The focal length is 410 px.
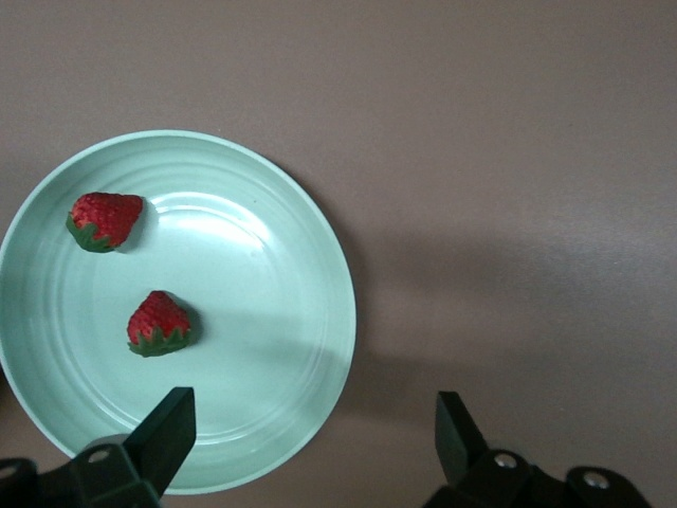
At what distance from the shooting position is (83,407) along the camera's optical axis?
0.237m

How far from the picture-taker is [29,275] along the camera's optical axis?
0.229m

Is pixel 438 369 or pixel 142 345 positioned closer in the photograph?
pixel 142 345

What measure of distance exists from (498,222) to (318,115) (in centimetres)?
11.9

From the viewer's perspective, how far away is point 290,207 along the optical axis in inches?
8.68

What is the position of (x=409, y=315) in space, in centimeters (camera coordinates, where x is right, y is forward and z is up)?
(4.0, 23.9, -3.3)

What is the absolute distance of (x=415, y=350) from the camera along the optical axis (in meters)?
0.241

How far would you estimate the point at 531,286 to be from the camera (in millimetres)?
235

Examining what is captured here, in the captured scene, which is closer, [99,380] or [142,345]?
[142,345]

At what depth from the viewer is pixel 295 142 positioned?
233 millimetres

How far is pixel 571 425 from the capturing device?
0.240 m

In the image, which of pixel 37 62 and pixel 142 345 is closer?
pixel 142 345

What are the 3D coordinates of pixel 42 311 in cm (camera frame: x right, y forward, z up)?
(-17.2, 23.4, -3.1)

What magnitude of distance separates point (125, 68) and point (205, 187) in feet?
0.278

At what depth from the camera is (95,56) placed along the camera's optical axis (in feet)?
0.769

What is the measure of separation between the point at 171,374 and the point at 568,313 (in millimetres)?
234

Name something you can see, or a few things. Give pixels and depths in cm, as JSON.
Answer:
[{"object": "pale green plate", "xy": [286, 212], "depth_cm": 22.4}]

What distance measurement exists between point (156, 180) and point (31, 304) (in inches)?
3.94
